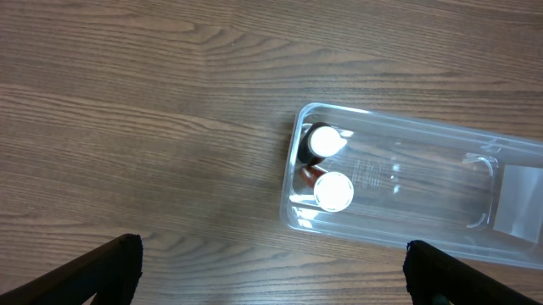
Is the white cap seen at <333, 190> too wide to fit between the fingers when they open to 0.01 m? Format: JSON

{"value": true}

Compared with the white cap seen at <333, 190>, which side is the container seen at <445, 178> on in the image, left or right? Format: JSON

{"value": "right"}

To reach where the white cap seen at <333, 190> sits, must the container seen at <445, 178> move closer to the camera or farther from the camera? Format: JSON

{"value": "closer"}

